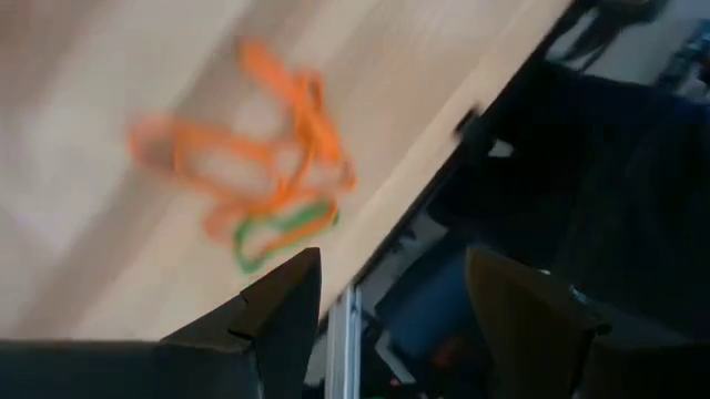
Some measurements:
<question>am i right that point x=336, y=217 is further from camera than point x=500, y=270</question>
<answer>Yes</answer>
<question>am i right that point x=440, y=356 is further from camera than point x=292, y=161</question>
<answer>Yes</answer>
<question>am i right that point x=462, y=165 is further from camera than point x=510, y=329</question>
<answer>Yes</answer>
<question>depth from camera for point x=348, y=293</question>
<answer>~296 mm</answer>
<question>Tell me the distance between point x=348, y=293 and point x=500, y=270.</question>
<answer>~222 mm</answer>
